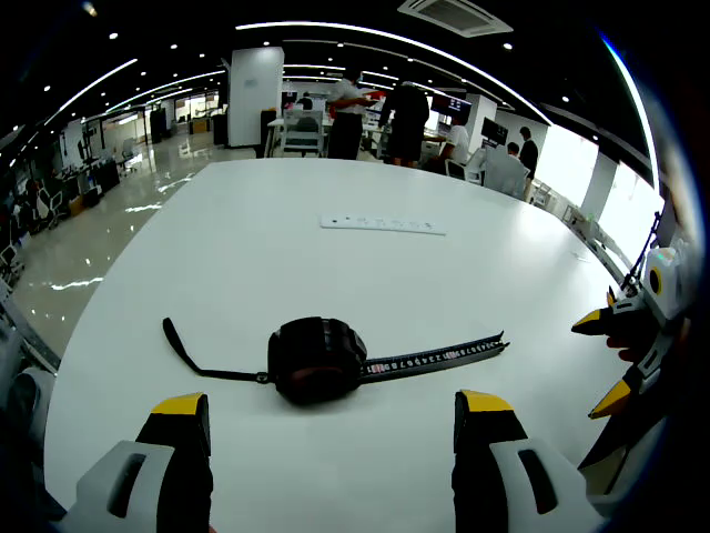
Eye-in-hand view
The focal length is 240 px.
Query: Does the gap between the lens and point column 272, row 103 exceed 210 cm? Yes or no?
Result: Yes
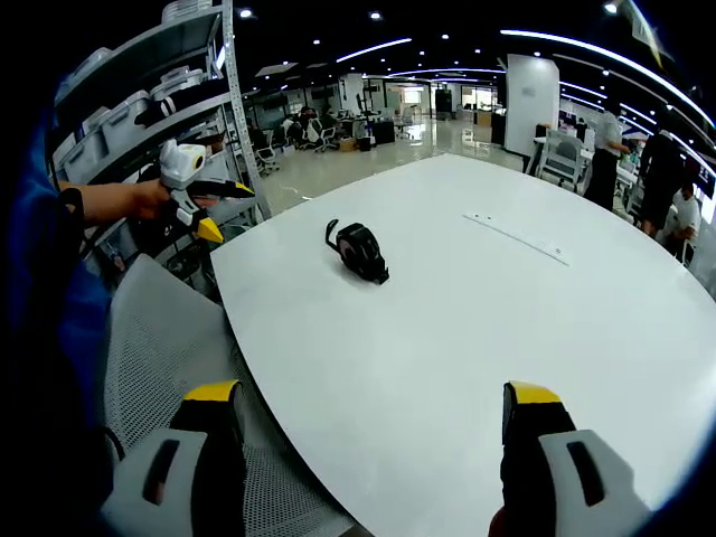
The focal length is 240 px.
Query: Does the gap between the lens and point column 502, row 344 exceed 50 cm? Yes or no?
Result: No
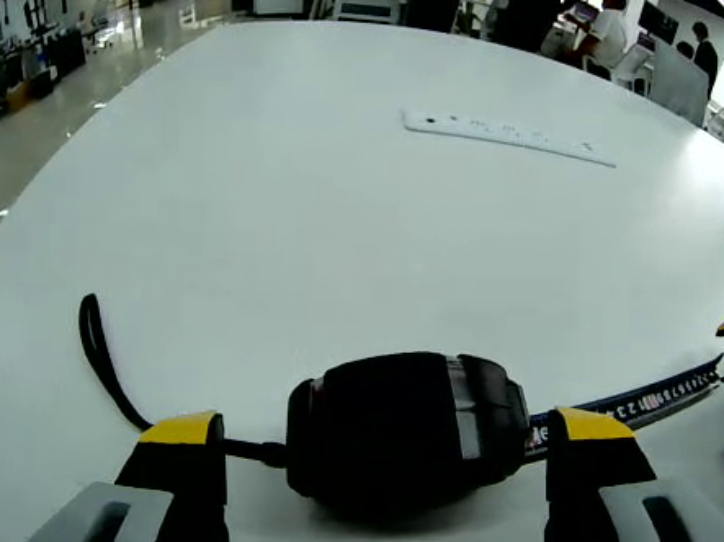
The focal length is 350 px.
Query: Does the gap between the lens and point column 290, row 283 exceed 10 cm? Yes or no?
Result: Yes
